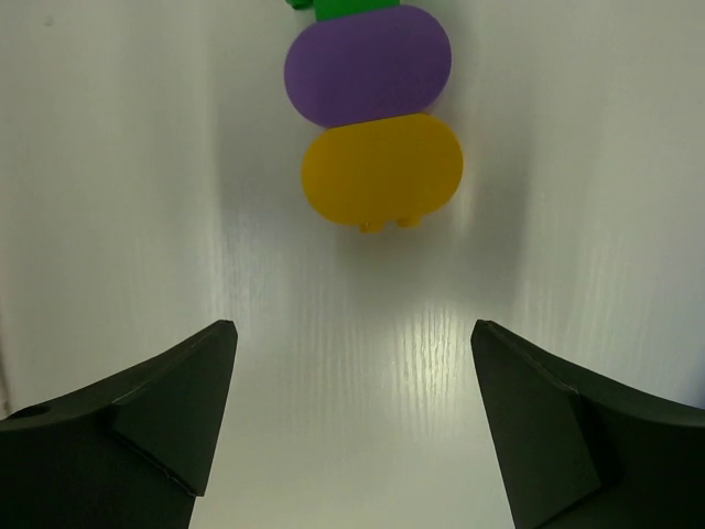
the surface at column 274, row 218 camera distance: 0.206 m
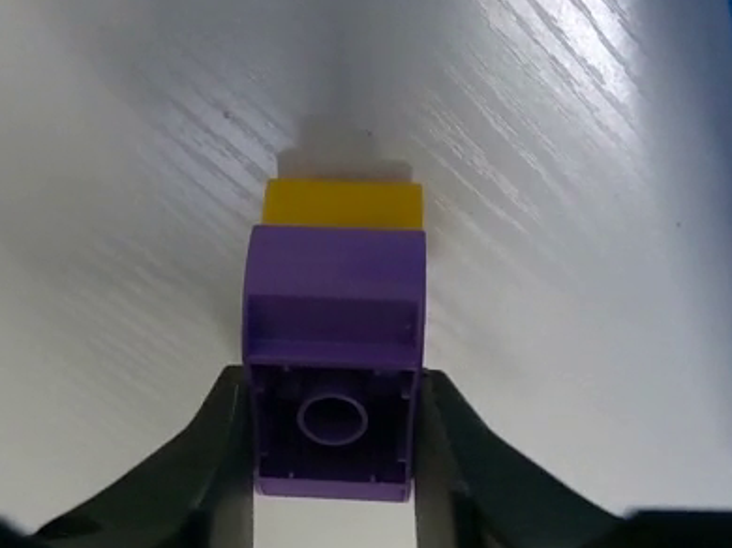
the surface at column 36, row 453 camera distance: 0.203 m
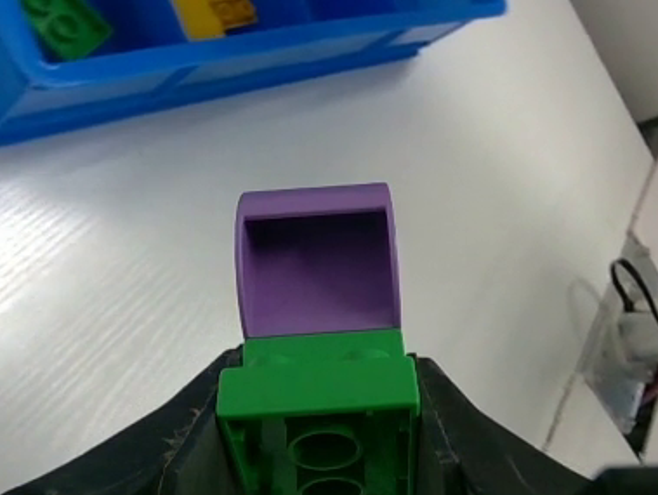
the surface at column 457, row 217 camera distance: 0.526 m
